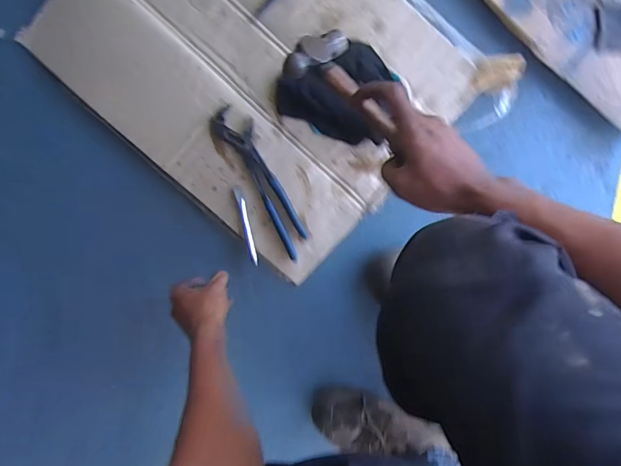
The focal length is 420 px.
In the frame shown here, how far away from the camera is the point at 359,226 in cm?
68.4

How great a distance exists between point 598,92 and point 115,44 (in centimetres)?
74.7

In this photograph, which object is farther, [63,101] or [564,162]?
[63,101]

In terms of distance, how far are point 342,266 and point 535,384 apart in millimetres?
504

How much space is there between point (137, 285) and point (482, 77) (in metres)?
0.656

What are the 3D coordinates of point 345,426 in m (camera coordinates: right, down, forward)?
(0.056, 0.316, 0.677)

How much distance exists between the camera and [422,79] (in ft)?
2.121

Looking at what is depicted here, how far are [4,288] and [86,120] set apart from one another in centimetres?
31.7

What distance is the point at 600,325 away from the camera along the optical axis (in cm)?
20.4

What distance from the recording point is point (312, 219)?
680mm

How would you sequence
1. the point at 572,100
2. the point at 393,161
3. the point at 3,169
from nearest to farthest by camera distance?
the point at 393,161, the point at 572,100, the point at 3,169

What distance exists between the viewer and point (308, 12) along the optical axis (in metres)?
0.642

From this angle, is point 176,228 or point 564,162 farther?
point 176,228

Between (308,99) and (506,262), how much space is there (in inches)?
19.30

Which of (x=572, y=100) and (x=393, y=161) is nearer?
(x=393, y=161)

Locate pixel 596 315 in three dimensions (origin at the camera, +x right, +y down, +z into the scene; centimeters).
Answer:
(14.1, 4.1, 20.5)

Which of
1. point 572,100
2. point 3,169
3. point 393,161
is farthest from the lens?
point 3,169

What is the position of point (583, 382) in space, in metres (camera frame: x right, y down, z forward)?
(0.126, 0.069, 0.191)

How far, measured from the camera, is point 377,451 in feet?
2.154

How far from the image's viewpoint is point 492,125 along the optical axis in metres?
0.666

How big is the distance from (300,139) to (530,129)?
36.8cm

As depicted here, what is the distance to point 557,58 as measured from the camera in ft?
2.036

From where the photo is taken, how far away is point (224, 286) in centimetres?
59.5
